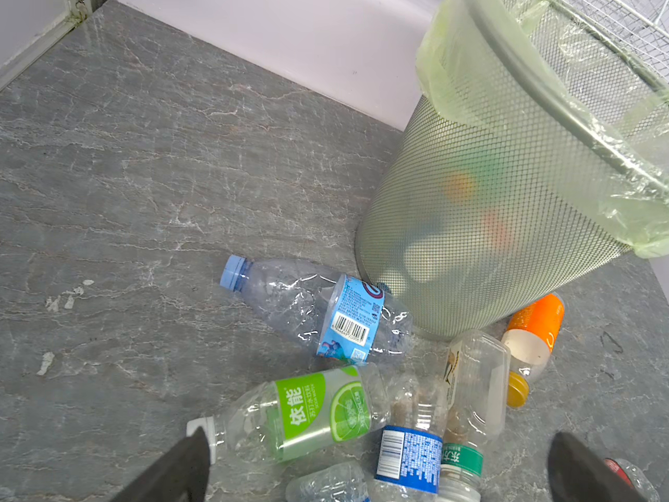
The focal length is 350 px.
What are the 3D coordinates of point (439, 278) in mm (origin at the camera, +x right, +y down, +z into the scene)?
(107, 26, 345)

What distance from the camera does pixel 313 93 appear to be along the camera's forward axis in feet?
1.98

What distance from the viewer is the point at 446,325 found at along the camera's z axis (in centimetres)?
38.7

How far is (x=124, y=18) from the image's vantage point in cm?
54.2

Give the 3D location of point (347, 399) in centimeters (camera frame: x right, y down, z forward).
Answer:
(1.3, 11.8, 29.8)

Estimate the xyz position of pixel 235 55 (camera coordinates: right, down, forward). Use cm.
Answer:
(-15.4, -29.3, 58.7)

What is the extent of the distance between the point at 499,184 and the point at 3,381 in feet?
1.29

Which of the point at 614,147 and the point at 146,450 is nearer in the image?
the point at 614,147

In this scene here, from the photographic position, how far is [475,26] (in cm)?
22.4

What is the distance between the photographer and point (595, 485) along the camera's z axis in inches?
2.70

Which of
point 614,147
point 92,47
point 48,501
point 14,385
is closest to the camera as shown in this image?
point 614,147

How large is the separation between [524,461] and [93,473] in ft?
1.36

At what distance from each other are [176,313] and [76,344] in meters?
0.08

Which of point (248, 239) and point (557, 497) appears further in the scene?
point (248, 239)

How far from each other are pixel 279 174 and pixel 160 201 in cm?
14.8

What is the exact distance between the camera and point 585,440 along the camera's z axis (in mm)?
422

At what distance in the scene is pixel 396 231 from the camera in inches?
14.53

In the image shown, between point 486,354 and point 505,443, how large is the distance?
0.354 ft

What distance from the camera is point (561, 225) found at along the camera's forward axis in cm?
23.8

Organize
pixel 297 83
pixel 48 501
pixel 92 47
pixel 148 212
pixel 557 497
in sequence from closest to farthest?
pixel 557 497
pixel 48 501
pixel 148 212
pixel 92 47
pixel 297 83

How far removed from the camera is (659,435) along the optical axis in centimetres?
46.9

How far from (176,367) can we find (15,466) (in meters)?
0.11

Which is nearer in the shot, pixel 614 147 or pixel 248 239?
pixel 614 147
